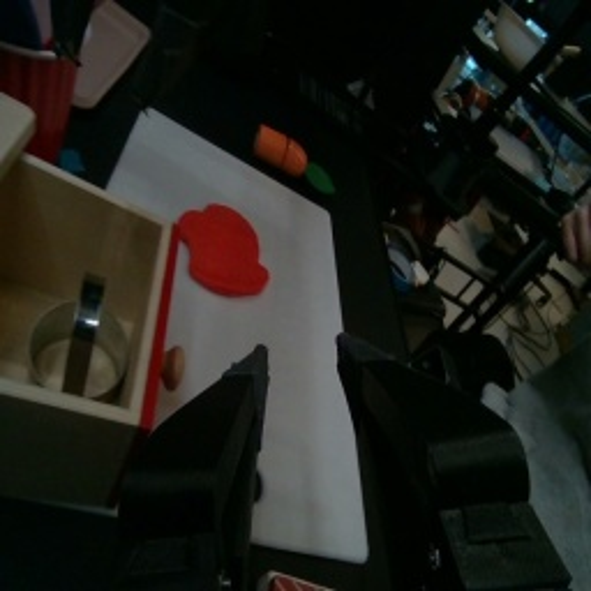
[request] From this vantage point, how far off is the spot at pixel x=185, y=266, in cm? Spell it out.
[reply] Thirty centimetres
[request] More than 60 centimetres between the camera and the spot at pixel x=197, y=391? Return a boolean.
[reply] False
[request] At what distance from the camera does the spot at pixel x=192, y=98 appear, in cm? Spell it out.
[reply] Forty-two centimetres
